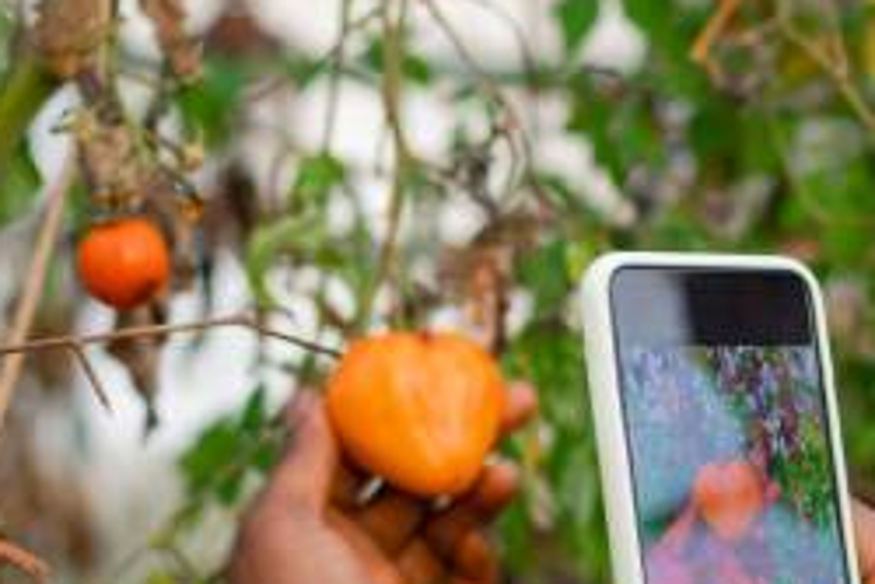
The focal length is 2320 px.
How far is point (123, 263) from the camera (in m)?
0.972
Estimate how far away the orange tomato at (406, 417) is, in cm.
90.3
